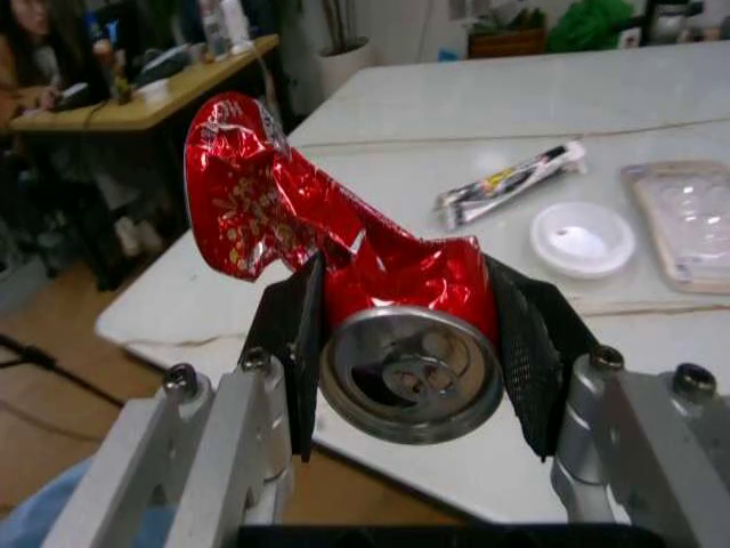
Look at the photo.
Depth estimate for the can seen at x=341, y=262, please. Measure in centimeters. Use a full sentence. Along the camera's viewing axis, the can seen at x=341, y=262 is 13.0 centimeters out.
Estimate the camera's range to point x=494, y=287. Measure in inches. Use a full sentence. In this image, the depth of point x=494, y=287 is roughly 4.7 inches.
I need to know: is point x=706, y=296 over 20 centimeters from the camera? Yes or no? yes
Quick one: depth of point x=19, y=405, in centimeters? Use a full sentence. From the lens, point x=19, y=405 is about 156.1 centimeters away.
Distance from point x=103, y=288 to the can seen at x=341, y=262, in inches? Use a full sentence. The estimated distance from point x=103, y=288 to the can seen at x=341, y=262 is 94.1 inches.
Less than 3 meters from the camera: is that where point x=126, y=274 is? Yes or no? yes
